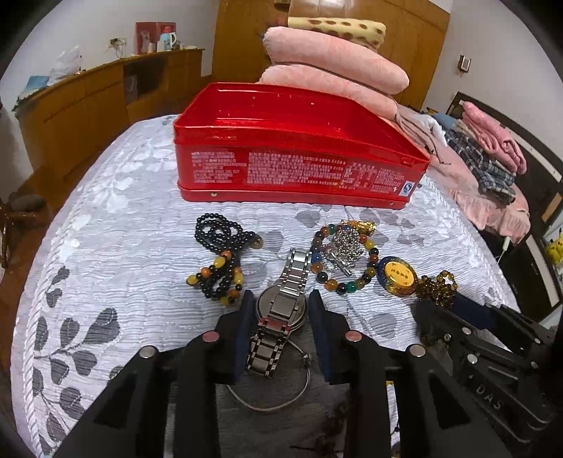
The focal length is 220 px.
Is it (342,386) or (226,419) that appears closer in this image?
(226,419)

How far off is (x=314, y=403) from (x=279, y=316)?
54 millimetres

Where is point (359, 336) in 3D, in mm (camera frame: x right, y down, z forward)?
(31, 38, 75)

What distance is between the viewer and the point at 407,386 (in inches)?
2.06

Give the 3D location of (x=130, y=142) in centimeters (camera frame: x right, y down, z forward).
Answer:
(-22.1, -14.2, 23.4)

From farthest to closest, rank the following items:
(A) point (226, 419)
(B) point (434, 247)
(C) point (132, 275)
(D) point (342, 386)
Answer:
(B) point (434, 247), (C) point (132, 275), (D) point (342, 386), (A) point (226, 419)

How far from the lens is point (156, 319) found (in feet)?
0.349

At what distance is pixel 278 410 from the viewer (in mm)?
86

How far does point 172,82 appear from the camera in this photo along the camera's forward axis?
1536mm

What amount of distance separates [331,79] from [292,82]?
165 millimetres

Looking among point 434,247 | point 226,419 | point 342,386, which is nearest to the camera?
point 226,419

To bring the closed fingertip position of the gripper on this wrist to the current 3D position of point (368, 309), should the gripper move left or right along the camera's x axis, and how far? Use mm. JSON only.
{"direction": "right", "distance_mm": 60}

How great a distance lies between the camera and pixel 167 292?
11.9 centimetres

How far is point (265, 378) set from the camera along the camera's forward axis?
98mm

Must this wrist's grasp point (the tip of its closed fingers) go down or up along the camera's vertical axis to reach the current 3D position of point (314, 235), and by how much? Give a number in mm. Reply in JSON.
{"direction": "up", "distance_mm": 38}

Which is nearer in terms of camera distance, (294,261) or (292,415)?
(292,415)

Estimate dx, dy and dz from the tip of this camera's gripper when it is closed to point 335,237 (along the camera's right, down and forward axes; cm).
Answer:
(4.3, -3.7, 3.8)

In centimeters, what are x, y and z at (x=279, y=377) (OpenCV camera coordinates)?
(-0.1, 7.3, 9.9)

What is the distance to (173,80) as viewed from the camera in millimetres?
1527

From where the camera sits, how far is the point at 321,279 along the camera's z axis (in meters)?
0.141

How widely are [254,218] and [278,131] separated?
0.231 ft

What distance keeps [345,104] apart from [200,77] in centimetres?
268.6

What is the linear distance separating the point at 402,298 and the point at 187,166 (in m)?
0.195

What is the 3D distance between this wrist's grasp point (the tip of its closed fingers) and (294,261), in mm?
23

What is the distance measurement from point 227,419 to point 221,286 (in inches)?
2.93

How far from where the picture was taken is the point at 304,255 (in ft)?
0.458

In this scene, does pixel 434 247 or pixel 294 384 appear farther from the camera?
pixel 434 247
